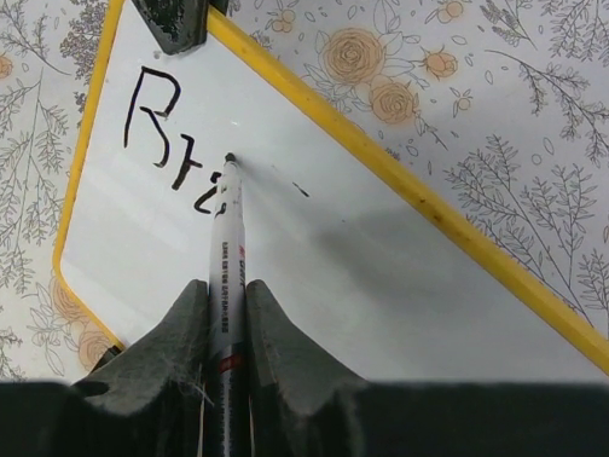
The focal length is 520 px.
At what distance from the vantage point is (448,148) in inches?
13.50

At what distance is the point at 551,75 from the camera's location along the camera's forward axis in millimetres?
349

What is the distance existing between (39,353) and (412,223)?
0.905ft

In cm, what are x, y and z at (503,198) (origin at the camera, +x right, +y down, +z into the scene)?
(12.0, -1.8, 34.0)

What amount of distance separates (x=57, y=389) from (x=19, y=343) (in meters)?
0.346

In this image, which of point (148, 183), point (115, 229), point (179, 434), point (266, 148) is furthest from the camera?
point (115, 229)

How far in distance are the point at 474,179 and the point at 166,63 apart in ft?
0.736

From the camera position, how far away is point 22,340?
0.325 meters

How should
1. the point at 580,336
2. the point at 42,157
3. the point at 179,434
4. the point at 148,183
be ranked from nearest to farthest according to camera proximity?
the point at 179,434
the point at 580,336
the point at 148,183
the point at 42,157

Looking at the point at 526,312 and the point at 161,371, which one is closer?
the point at 161,371

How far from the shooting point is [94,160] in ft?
0.729

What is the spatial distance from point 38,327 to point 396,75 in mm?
288

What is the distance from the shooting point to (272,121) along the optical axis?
170 mm

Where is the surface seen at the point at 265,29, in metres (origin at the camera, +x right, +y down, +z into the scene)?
(-0.027, -0.134, 0.351)

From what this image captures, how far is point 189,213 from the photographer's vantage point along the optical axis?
0.211m

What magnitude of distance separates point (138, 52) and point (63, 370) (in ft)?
0.764

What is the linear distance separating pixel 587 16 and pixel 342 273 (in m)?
0.278

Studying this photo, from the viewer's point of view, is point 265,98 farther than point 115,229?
No

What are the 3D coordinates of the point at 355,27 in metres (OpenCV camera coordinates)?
(0.033, -0.133, 0.351)

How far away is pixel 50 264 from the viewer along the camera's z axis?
0.331 m

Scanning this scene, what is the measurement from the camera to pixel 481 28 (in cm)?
35.2

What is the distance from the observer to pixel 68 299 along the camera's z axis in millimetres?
328

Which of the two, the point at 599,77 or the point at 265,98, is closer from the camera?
the point at 265,98
